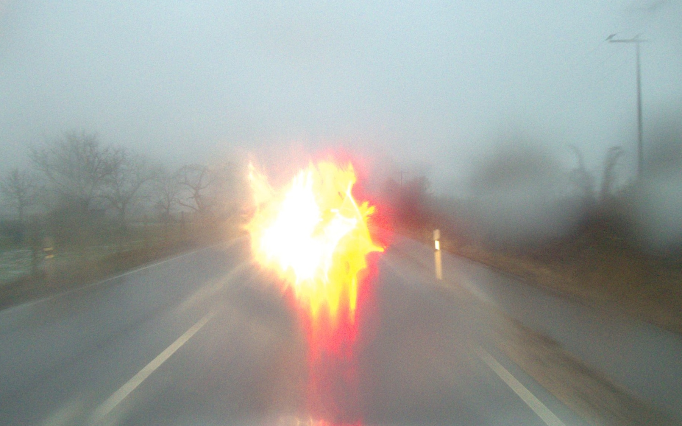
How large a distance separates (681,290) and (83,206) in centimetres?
5970

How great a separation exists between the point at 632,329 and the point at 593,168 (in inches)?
415

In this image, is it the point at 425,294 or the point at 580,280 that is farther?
the point at 580,280

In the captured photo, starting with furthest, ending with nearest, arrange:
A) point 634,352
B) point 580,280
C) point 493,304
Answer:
1. point 580,280
2. point 493,304
3. point 634,352

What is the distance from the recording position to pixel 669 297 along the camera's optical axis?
11095 mm

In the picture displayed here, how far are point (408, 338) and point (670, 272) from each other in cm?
707

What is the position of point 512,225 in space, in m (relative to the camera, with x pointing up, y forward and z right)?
(-0.43, 22.70, 6.38)

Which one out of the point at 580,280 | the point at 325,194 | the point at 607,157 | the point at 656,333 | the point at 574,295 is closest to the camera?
the point at 656,333

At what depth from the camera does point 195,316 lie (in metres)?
7.80

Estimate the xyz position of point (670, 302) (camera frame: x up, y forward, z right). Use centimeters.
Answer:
(-153, 1095, 593)

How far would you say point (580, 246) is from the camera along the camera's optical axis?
53.8 feet

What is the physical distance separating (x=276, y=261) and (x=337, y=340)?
11.1 metres

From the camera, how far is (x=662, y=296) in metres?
11.3

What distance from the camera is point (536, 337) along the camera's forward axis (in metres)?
8.10

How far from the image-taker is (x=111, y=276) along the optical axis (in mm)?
15790

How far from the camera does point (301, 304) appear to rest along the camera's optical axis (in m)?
9.71

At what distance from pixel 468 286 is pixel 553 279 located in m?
2.98

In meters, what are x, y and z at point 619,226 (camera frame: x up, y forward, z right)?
(-0.33, 15.67, 7.17)

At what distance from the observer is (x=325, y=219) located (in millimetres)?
20281

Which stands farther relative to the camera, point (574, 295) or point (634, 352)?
point (574, 295)

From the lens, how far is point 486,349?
6.78m

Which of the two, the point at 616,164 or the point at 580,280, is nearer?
the point at 580,280

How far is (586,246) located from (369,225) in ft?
22.8
